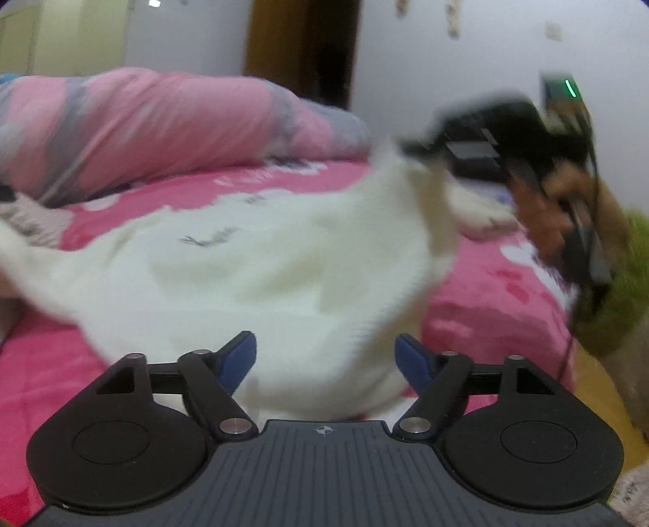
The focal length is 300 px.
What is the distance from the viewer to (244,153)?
837mm

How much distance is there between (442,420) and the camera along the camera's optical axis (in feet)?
0.21

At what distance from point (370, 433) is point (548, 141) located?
258 mm

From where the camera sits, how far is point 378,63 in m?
1.73

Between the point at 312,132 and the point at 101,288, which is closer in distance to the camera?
the point at 101,288

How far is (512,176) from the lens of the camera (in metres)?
0.23

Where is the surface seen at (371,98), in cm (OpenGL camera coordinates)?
(30.5, 116.1, -187.6)

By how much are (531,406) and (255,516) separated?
70mm

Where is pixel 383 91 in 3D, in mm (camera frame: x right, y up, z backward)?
(378, 1168, -1777)

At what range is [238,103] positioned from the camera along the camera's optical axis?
0.74 metres

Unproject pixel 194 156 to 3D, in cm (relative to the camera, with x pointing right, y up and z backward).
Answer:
(-35.0, 29.3, -72.0)

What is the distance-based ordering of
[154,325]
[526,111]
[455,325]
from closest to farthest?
[526,111] → [154,325] → [455,325]

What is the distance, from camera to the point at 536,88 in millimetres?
1012

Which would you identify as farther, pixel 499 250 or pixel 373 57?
pixel 373 57

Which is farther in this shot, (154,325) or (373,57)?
(373,57)

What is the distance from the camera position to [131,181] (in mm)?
649

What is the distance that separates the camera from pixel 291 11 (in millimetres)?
1935

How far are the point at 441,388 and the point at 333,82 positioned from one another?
8.395ft

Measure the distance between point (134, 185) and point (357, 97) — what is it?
1.82 m

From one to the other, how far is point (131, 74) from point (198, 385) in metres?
0.82

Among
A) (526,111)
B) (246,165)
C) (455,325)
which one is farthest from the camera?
(246,165)

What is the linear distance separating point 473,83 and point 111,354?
5.859 feet

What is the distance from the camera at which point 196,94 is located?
2.104ft
